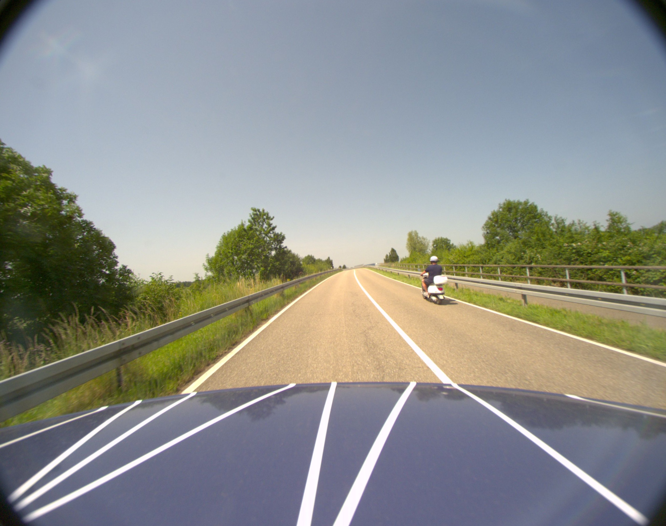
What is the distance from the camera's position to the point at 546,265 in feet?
36.7

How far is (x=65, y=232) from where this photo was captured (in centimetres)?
596

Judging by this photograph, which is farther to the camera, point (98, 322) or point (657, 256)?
point (657, 256)

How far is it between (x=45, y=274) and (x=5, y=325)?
46.9 inches

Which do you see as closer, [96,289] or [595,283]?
[96,289]

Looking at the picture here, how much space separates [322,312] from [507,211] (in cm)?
1653

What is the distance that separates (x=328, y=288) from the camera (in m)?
16.1

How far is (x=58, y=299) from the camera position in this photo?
549 cm

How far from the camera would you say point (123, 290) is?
7.24 metres

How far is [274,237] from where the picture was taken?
60.8 ft

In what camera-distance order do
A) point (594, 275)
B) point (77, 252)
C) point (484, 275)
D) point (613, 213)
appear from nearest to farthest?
point (77, 252), point (594, 275), point (613, 213), point (484, 275)

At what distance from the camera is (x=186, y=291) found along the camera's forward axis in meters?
11.1

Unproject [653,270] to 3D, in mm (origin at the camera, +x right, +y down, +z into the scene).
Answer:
(9213, 151, 6750)

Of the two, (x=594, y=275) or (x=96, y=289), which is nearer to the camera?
(x=96, y=289)

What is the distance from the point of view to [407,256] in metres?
45.8

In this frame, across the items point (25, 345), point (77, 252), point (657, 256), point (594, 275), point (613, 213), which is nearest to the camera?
point (25, 345)

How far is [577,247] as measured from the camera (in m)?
9.76

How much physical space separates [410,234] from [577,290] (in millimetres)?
41888

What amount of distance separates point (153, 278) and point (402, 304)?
1362 cm

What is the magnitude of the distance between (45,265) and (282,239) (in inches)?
575

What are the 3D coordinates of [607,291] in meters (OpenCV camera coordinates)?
(10.00, 0.96, 8.57)

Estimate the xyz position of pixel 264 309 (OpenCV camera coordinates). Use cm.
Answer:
(-240, 152, 803)

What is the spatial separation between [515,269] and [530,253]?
1291mm
